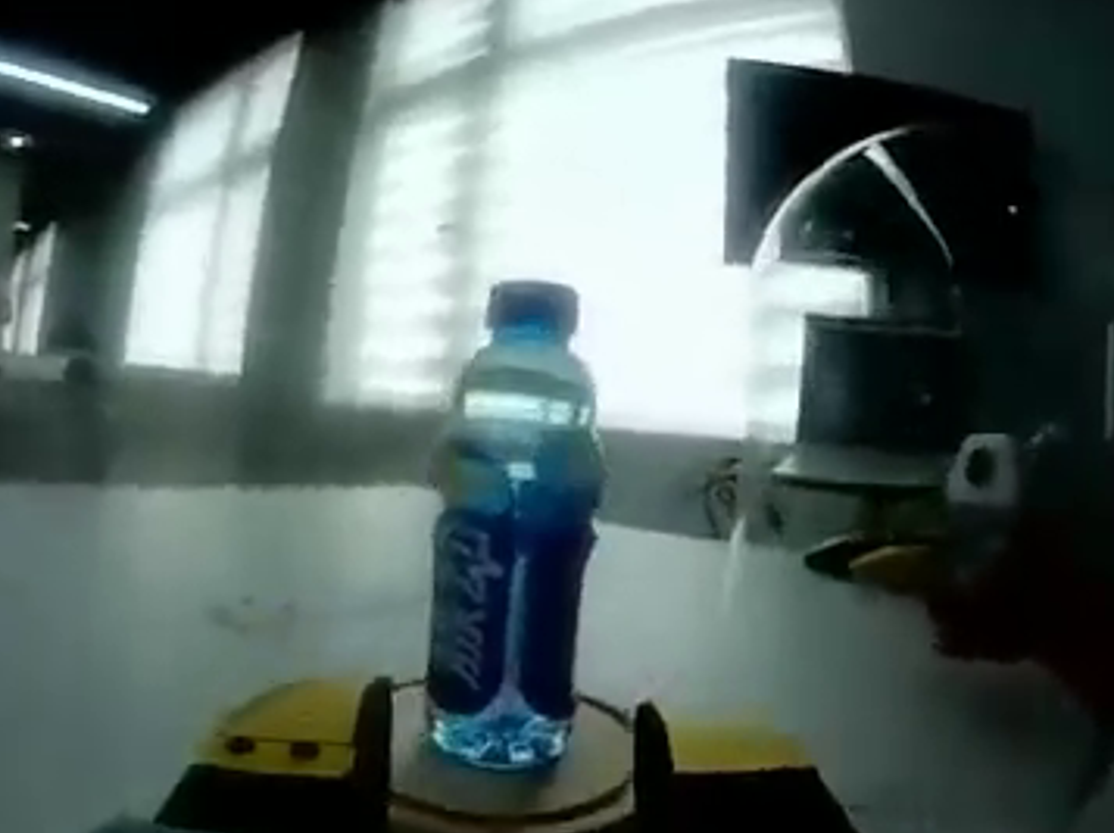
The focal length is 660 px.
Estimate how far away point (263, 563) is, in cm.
60.3
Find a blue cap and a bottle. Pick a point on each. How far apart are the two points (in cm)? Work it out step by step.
Blue cap: pixel (519, 307), depth ~ 27.4 cm
Bottle: pixel (519, 447), depth ~ 25.5 cm
Difference across the image ~ 5.8 cm
Depth difference = 27.4 - 25.5 = 1.9 cm
Straight-line distance = sqrt(difference across the image**2 + depth difference**2) = sqrt(5.8**2 + 1.9**2) = 6.1 cm
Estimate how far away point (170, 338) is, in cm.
312.4
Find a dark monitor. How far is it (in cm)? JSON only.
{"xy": [791, 120], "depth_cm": 98.7}
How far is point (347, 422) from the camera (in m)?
2.21
